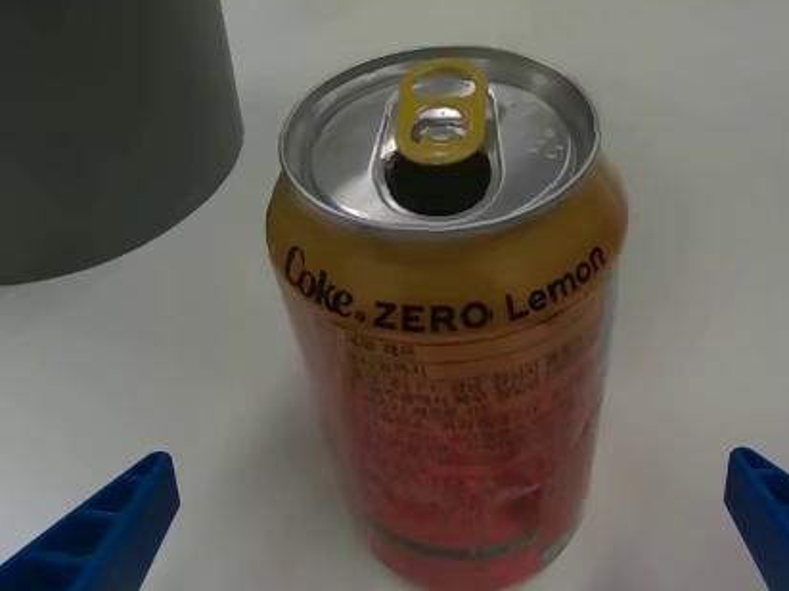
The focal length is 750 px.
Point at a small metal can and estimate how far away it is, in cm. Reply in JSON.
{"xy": [449, 274], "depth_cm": 11.5}
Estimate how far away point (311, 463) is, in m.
0.229
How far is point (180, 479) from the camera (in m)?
0.227
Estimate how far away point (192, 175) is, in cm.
31.0
